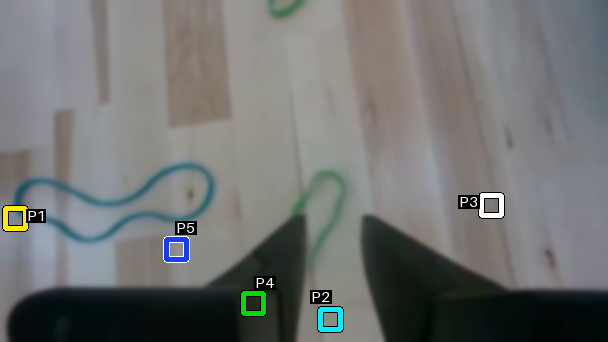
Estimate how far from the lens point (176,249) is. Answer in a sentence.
The camera depth at point (176,249) is 20.6 centimetres.

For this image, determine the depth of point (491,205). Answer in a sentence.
The camera depth at point (491,205) is 19.5 centimetres.

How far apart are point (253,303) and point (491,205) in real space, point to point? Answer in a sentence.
Point (491,205) lies at a distance from point (253,303) of about 20.0 centimetres.

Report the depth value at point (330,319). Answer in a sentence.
The depth of point (330,319) is 19.3 centimetres.

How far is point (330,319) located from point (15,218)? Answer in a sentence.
From point (330,319) to point (15,218) it is 23.2 centimetres.

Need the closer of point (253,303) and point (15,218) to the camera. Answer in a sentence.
Between point (253,303) and point (15,218), the one more in the foreground is point (253,303).

